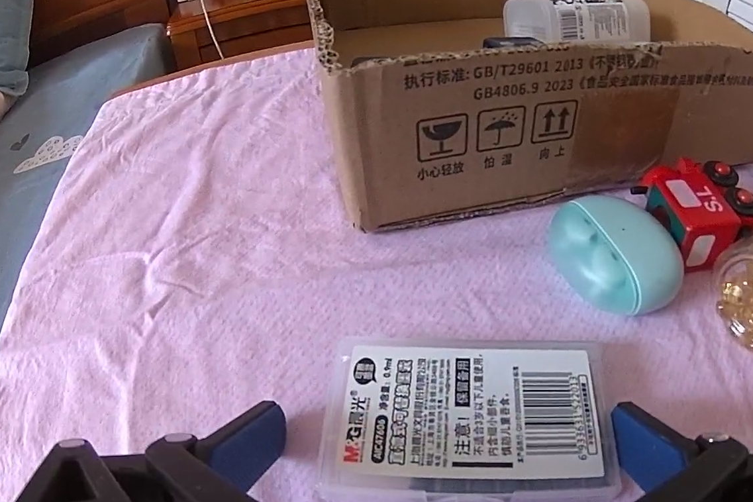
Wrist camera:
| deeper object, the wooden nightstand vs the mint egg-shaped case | The wooden nightstand. |
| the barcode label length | 0.079 m. |
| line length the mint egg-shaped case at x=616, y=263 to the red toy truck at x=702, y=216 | 0.047 m. |
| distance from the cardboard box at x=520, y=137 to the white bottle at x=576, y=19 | 0.136 m. |
